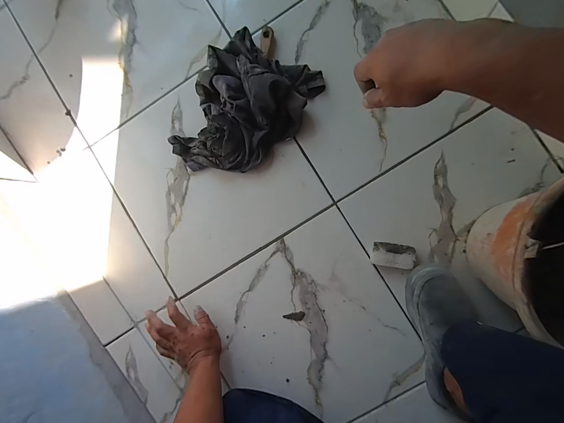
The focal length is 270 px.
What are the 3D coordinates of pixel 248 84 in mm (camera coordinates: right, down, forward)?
(-64, -244, 519)

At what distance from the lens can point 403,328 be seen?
0.552 m

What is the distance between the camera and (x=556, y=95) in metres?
0.194

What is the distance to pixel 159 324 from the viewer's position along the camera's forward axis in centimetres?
54.1

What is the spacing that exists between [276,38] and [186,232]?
0.465 metres

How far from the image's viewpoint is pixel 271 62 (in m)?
0.544

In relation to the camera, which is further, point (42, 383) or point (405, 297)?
point (405, 297)

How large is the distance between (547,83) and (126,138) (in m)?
0.681

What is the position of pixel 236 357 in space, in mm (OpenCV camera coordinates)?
(-100, 317, 588)

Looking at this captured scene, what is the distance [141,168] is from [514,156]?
778 millimetres

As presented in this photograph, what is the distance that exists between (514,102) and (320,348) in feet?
1.723

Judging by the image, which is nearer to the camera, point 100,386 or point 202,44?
point 100,386

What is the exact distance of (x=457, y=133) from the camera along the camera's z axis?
54.9 centimetres

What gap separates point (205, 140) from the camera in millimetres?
547

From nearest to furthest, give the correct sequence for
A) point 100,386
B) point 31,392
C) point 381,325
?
point 31,392
point 100,386
point 381,325

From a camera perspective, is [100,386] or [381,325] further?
[381,325]

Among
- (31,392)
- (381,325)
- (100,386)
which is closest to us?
(31,392)

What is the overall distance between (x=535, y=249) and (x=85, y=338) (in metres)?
0.720

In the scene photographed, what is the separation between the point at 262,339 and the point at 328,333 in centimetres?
14.1

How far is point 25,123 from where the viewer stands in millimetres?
637

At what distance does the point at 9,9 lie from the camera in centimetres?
61.8

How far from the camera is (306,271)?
0.572 m

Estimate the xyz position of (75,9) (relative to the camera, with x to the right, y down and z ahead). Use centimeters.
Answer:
(-46.5, -45.5, 60.9)
